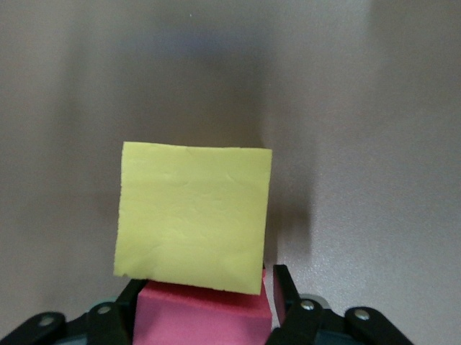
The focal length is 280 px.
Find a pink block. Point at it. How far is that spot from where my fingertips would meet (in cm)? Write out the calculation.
Where the fingertips would meet: at (213, 274), depth: about 16.4 cm
Pink block: at (176, 314), depth: about 11.7 cm
Ahead = object depth - fingertip depth = 11.7 - 16.4 = -4.7 cm
Right of the fingertips: about -1.3 cm
Down from the fingertips: about 0.0 cm
Straight-line distance = sqrt(ahead^2 + right^2 + down^2) = sqrt((-4.7)^2 + (-1.3)^2 + 0.0^2) = 4.9 cm
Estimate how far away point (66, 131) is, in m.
0.184
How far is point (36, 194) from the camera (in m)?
0.186
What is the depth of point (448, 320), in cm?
16.2
